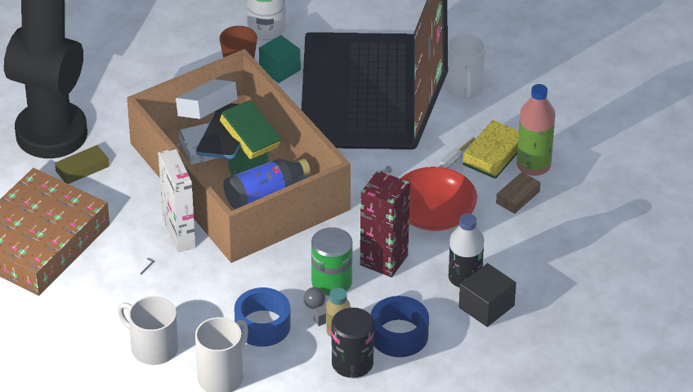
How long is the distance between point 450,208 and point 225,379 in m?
0.613

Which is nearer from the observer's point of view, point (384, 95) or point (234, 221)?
point (234, 221)

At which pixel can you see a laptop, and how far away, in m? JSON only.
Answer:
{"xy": [376, 82], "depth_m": 5.005}

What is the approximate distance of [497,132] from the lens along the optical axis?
487.7 centimetres

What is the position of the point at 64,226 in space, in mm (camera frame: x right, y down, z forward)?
(-515, 56, 4650)

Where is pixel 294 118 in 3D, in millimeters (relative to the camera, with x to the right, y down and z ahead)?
(-98, -146, 4806)

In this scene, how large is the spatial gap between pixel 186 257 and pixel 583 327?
2.428ft

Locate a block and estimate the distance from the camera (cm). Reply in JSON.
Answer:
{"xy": [518, 193], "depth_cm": 476.7}

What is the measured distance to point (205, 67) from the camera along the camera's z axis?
487.5 centimetres

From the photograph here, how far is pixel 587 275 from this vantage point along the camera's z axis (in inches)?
183.06

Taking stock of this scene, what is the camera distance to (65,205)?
4.690 meters

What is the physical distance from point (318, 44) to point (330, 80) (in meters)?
0.110

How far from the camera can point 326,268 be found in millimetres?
4557

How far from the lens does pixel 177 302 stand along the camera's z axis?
459.8 cm

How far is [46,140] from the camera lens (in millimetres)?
4853

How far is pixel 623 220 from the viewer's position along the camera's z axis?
4753mm

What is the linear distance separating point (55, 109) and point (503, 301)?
3.089 feet

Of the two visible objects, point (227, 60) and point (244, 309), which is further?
point (227, 60)
